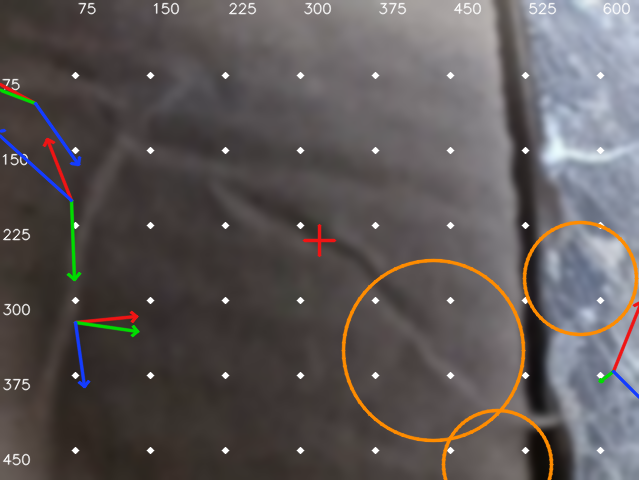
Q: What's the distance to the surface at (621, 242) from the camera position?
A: around 199 millimeters
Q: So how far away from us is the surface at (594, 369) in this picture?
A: around 169 millimeters
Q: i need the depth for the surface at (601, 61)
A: around 251 millimeters
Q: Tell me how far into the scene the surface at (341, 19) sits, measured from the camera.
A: around 45 millimeters
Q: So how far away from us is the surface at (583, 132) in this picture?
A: around 220 millimeters
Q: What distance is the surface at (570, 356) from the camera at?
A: around 169 millimeters
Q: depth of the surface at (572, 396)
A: around 163 millimeters
